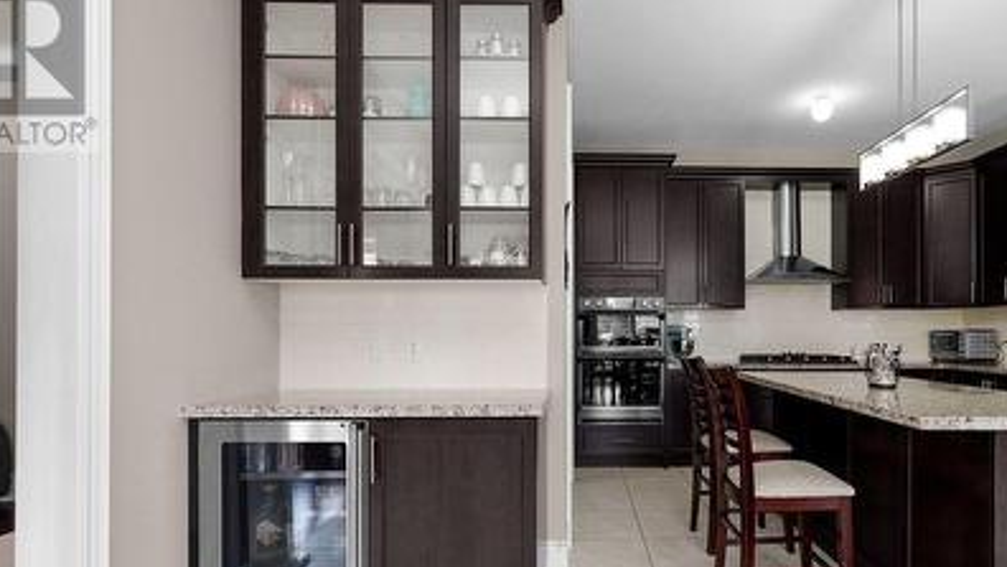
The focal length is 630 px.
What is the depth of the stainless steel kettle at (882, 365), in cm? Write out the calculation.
Edges: (882, 342), (882, 389)
Actual span ≈ 20.5 cm
Apparent span = 389 - 342 = 47 px
Depth = focal length * actual span / apparent span = 630 * 20.5 / 47 = 274.8 cm
